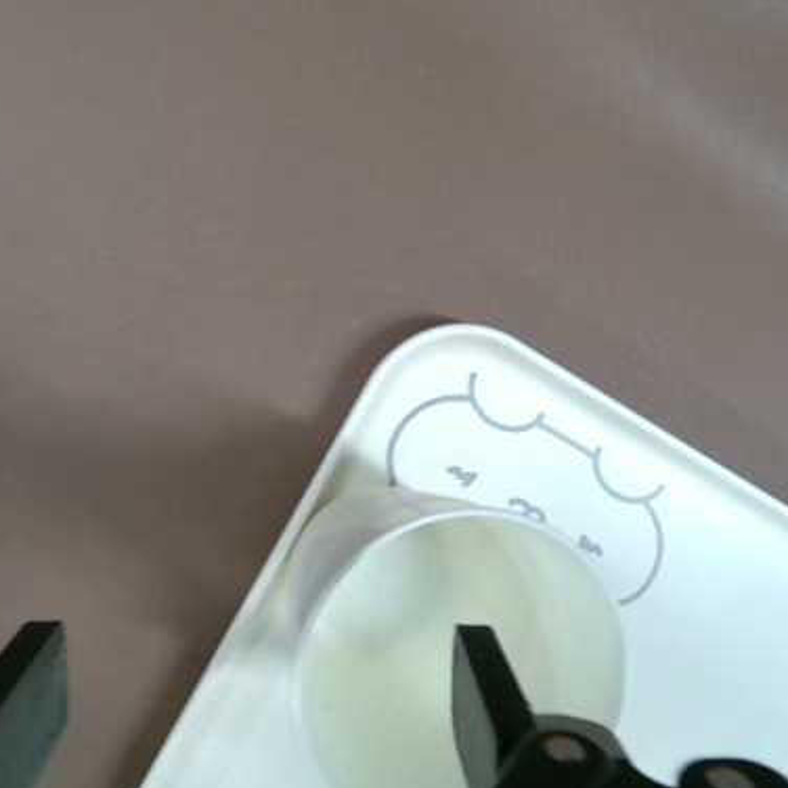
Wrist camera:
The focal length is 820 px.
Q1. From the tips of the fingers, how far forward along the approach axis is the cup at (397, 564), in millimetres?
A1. 81

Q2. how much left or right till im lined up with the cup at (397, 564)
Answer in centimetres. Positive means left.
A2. -4

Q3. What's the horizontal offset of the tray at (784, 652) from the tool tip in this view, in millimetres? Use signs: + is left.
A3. -172

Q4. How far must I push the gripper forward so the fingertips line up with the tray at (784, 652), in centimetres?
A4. 11

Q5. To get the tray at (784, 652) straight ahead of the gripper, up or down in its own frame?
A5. down

